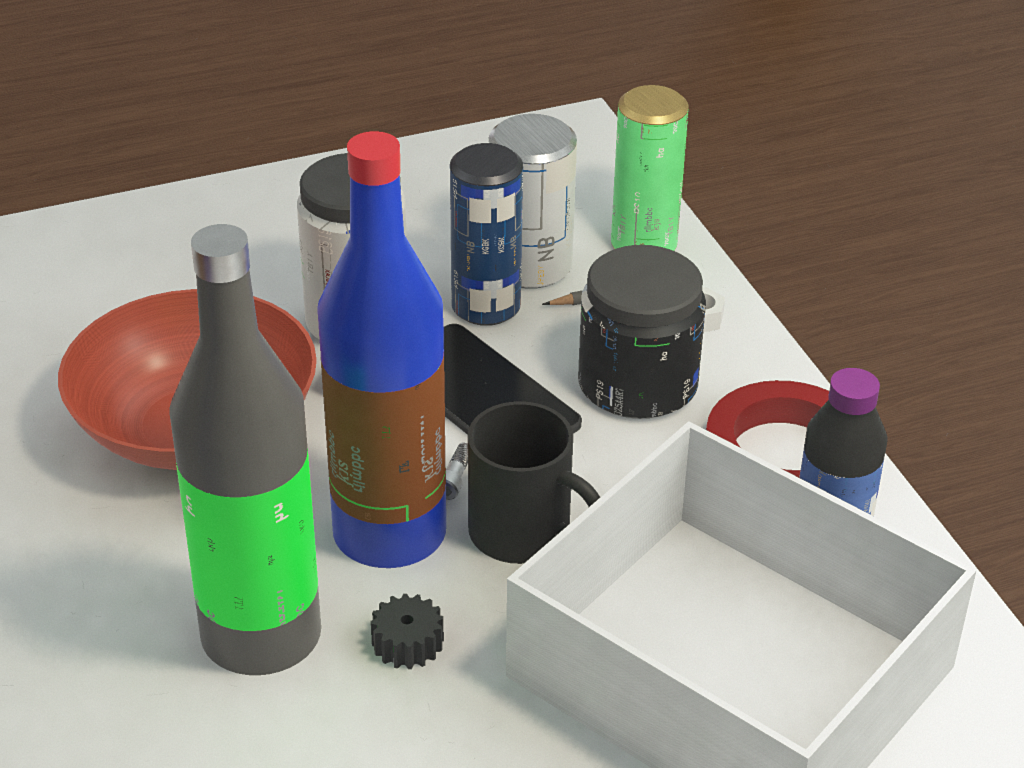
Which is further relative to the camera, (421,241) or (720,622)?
(421,241)

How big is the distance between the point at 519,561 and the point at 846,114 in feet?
7.179

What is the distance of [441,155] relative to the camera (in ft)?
5.348

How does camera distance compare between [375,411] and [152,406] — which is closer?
[375,411]

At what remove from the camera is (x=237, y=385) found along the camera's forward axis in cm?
105.2

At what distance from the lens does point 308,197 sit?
135.3cm

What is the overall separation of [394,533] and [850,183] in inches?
80.25

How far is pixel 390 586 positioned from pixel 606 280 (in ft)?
0.870

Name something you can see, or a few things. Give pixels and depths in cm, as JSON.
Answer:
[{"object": "bin", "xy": [734, 616], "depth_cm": 121.9}]

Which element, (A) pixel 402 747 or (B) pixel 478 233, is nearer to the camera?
(A) pixel 402 747

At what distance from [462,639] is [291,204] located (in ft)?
1.642

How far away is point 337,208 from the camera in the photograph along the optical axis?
52.89 inches

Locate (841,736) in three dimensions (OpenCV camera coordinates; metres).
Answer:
(0.182, 0.194, 1.060)

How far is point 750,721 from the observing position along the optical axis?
104.7 cm

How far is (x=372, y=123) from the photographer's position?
10.666 feet

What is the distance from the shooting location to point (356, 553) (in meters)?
1.252

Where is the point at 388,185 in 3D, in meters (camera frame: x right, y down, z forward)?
(-0.070, -0.113, 1.093)

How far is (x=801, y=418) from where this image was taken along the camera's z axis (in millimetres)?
1362
